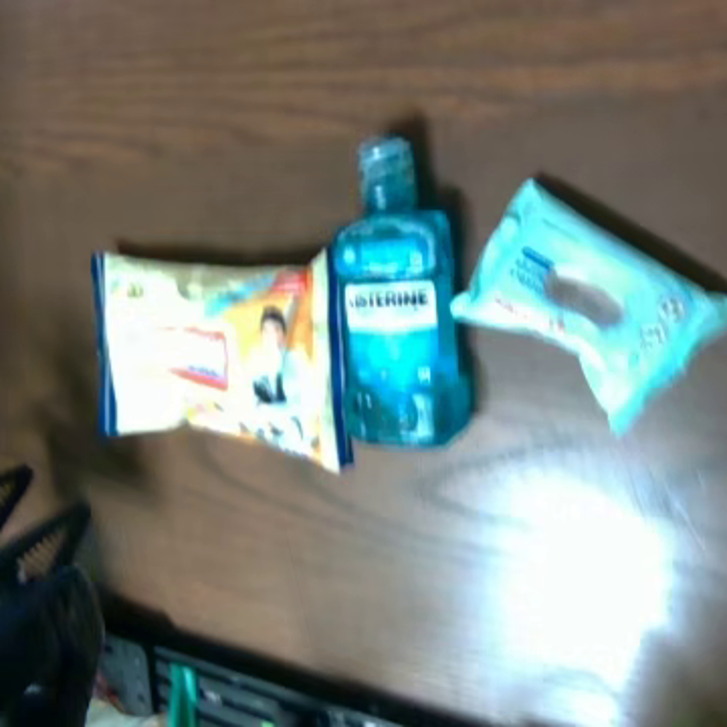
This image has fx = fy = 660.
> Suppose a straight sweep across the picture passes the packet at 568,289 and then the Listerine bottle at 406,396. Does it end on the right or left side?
left
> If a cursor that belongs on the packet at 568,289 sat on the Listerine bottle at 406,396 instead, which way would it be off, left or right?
left
